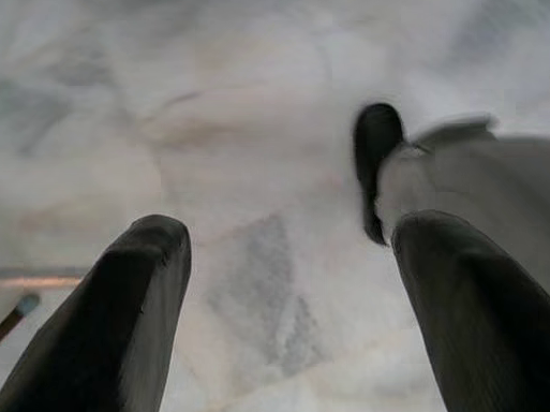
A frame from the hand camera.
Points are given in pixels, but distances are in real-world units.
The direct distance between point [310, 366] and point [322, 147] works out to 33.4 centimeters.
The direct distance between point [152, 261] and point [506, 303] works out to 5.6 centimeters.
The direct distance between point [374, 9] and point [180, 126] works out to 30.7 centimeters.
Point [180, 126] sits 62.1 centimeters from the camera.
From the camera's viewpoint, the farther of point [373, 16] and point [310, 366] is point [310, 366].
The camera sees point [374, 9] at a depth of 57.5 centimeters.
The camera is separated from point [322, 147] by 61.1 centimeters.
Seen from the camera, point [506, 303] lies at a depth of 6.5 centimeters.
